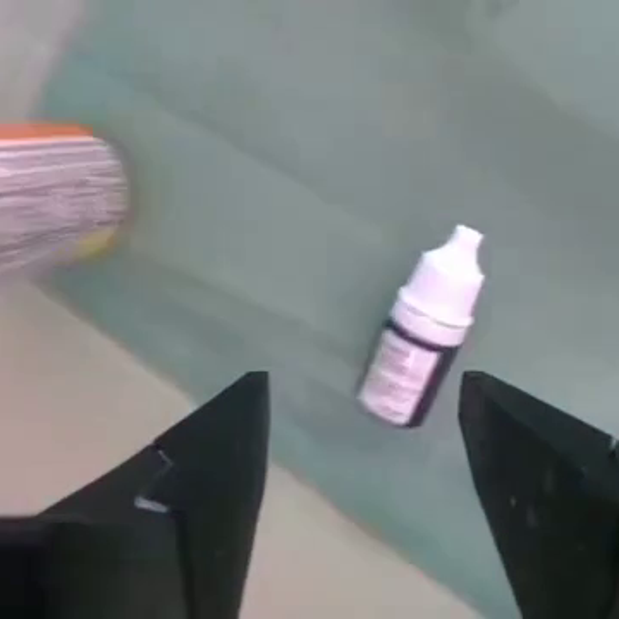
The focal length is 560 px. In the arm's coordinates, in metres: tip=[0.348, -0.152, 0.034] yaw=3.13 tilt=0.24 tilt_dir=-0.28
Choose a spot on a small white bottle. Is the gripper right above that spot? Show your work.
Small white bottle: pixel (416, 332)
Going straight down, the gripper lands at: (393, 359)
Gap right in the picture ≈ 0.005 m
Gap up in the picture ≈ 0.007 m
Picture right, in the arm's axes = (cos(yaw), sin(yaw)) = (cos(3.13), sin(3.13)) = (-1.000, 0.012)
Picture up, in the arm's axes = (-sin(yaw), cos(yaw)) = (-0.012, -1.000)
Move = gap right × picture right + gap up × picture up = 0.005 × (-1.000, 0.012) + 0.007 × (-0.012, -1.000) = (-0.005, -0.007) m
Goal = tip + move = (0.348, -0.152) + (-0.005, -0.007) = (0.343, -0.159) m
Length of the move = √((-0.005)² + (-0.007)²) = 0.009 m
Lined up (within 0.02 m)? 0.009 < 0.02, so yes
